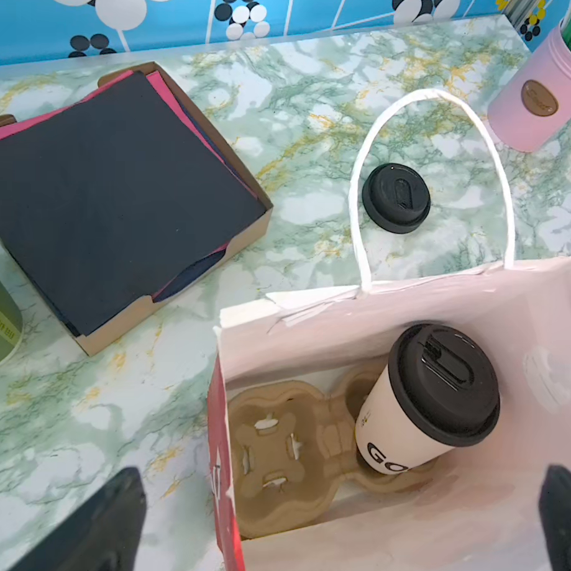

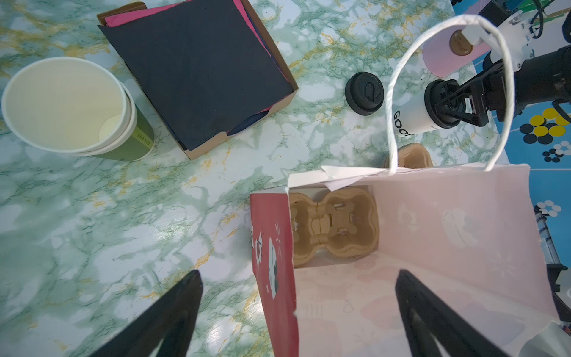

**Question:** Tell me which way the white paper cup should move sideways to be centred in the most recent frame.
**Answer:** Right.

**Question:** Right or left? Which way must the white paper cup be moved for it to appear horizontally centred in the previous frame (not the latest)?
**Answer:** Left.

